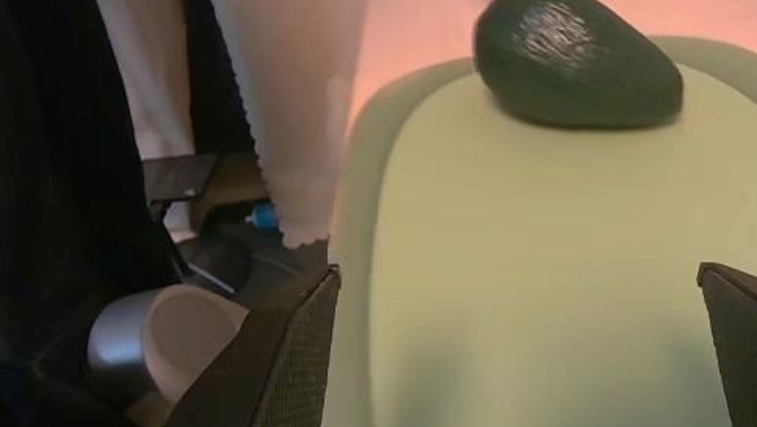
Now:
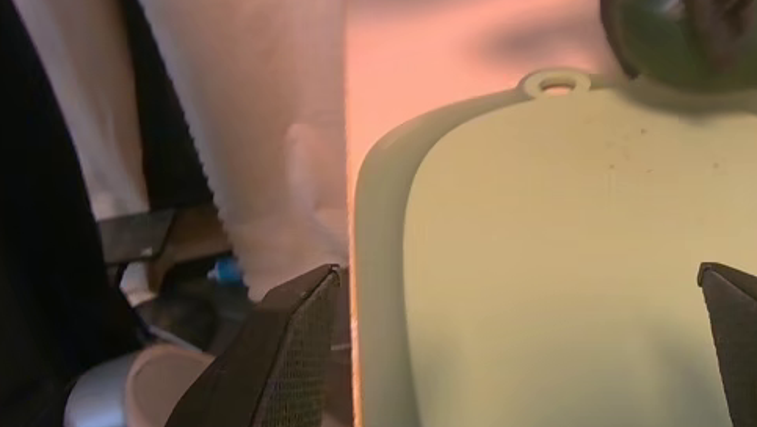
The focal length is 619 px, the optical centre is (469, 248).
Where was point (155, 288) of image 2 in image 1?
[196, 227]
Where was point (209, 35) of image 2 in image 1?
out of view
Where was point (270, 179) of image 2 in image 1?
[308, 130]
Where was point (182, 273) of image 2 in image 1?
[222, 216]
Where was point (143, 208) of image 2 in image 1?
[188, 149]
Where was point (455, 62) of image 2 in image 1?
[461, 22]
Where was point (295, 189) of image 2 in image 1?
[331, 141]
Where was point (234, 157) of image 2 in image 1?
[275, 107]
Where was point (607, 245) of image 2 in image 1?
[561, 196]
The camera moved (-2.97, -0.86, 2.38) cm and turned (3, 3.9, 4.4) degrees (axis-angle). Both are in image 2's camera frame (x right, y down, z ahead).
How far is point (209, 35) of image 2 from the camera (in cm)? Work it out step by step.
Match in image 1: out of view, so can't triangulate
Estimated depth ≈ 80.0 cm
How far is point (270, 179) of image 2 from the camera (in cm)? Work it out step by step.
Match in image 1: (308, 130)
Lens distortion: small
Without the rotation = (308, 130) rotated by (-3, -3.9, -4.4) degrees = (256, 176)
Disparity in x = 256 - 270 = -14 px
Pixels from centre = 256 - 469 = -213 px
Depth = (focal length · move right - pixels from centre · move ahead) / disparity = (619 · (-2.97) - (-213) · 2.38) / (-14) = (-1838.43 - (-506.94)) / (-14) = -1331.49 / (-14) = 95.1 cm
